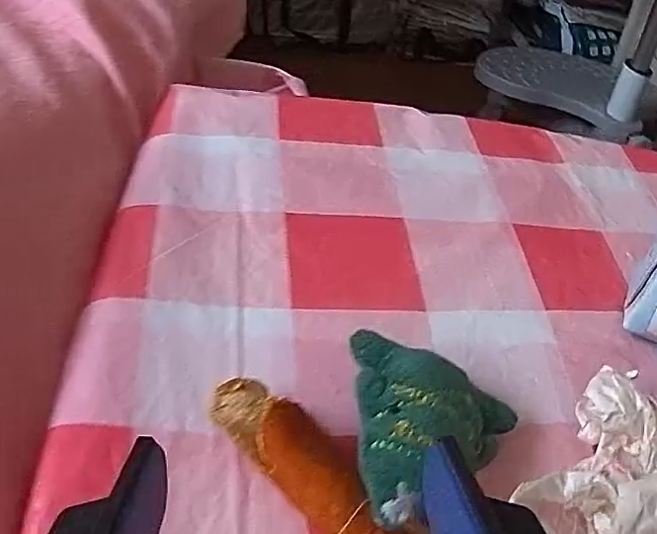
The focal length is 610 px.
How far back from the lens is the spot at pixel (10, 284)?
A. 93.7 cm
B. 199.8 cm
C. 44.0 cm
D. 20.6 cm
D
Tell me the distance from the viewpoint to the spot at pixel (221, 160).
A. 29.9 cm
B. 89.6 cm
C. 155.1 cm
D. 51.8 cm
A
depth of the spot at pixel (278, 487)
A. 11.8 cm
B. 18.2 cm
B
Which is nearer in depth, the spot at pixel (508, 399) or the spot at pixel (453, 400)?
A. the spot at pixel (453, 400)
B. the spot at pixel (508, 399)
A
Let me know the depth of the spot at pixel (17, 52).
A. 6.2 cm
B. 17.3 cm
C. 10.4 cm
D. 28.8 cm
D
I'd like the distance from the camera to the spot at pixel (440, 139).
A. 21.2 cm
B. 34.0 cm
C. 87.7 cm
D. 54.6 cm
B
